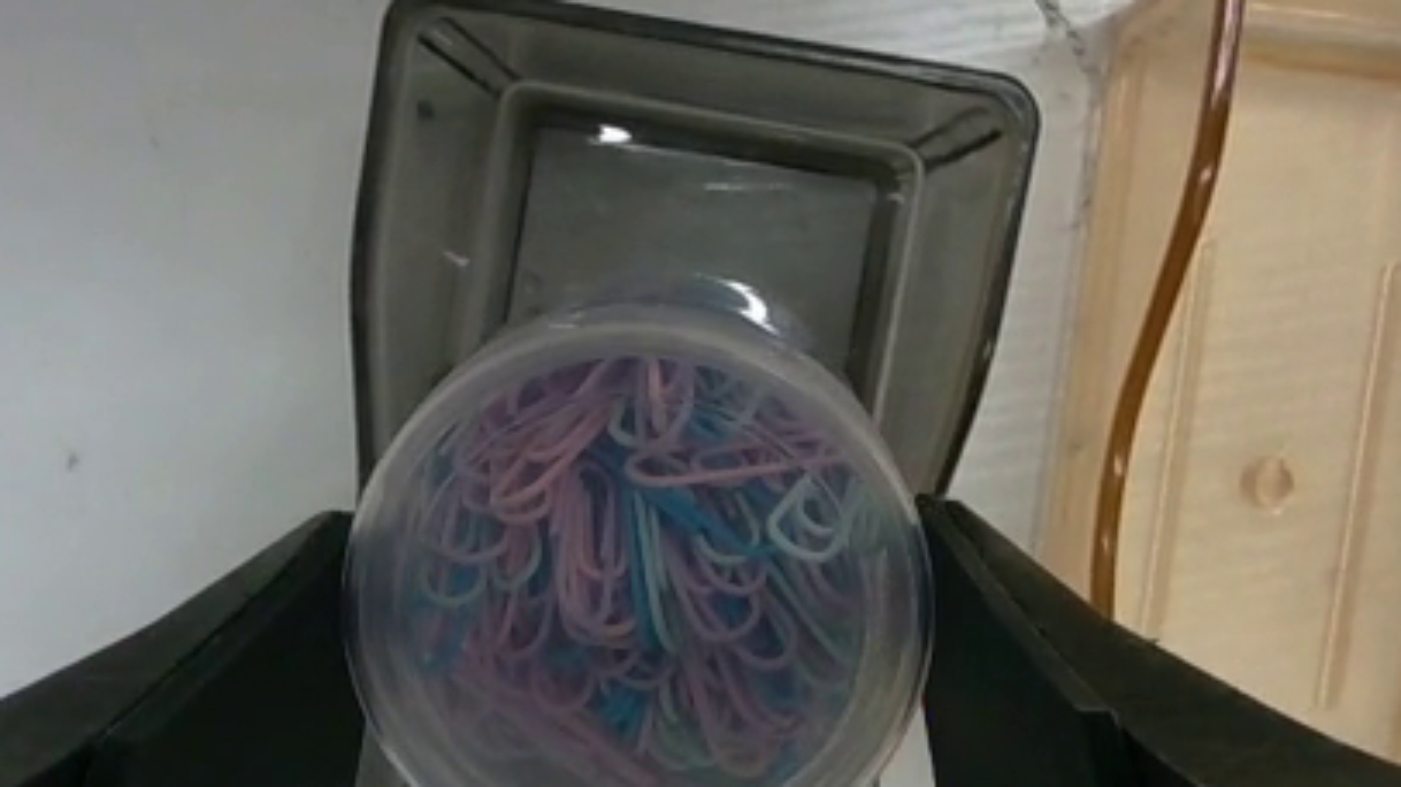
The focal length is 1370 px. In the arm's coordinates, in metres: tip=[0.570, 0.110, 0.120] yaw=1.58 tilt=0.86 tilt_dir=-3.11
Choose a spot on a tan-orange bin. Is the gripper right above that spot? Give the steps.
Tan-orange bin: pixel (1330, 319)
Where the gripper would land: (645, 534)
Error right in the image ≈ 0.109 m
Error up in the image ≈ 0.024 m
Image right, in the arm's axes = (cos(yaw), sin(yaw)) = (cos(1.58), sin(1.58)) = (-0.009, 1.000)
Image up, in the arm's axes = (-sin(yaw), cos(yaw)) = (-1.000, -0.009)
Move = error right × image right + error up × image up = 0.109 × (-0.009, 1.000) + 0.024 × (-1.000, -0.009) = (-0.025, 0.109) m
Goal = tip + move = (0.570, 0.110) + (-0.025, 0.109) = (0.545, 0.219) m
Length of the move = √((-0.025)² + 0.109²) = 0.112 m
Lined up (within 0.02 m)? 0.112 ≥ 0.02, so no
